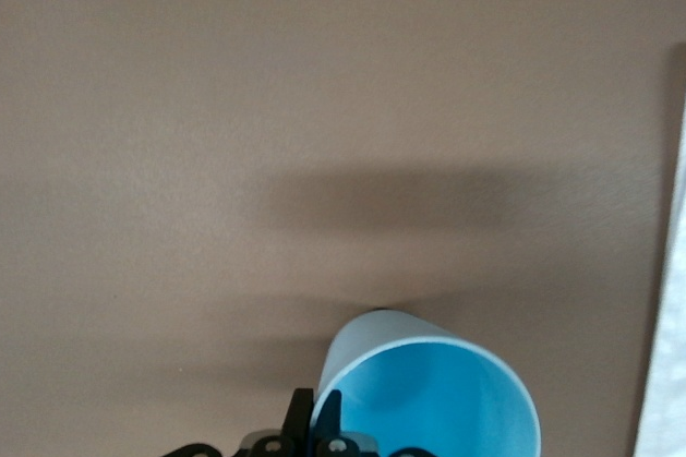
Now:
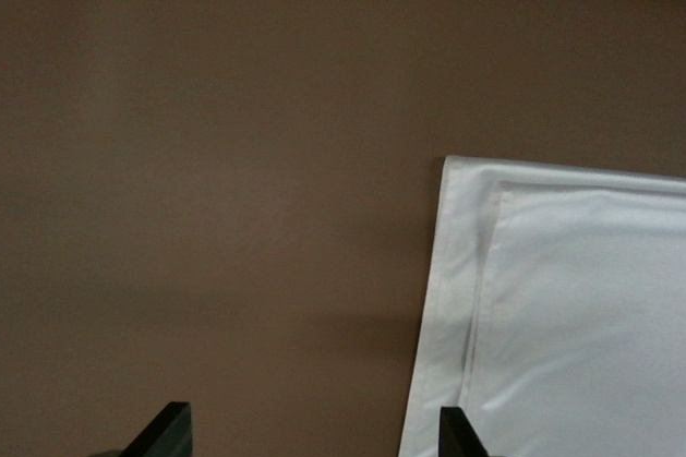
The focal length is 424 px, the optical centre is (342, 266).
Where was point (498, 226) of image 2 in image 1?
out of view
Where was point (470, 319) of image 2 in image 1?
out of view
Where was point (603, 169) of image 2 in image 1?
out of view
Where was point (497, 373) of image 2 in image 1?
out of view
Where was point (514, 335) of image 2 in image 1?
out of view
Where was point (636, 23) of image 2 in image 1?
out of view
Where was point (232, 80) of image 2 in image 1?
out of view
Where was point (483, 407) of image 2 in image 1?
out of view
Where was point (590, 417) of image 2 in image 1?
out of view
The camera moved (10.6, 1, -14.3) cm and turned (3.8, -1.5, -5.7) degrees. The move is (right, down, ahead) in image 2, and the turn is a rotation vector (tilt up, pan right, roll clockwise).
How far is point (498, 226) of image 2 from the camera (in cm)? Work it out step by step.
Same point in image 1: out of view, so can't triangulate
Estimated depth ~ 33.2 cm
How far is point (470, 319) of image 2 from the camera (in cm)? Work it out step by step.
Same point in image 1: out of view, so can't triangulate
Estimated depth ~ 33.9 cm
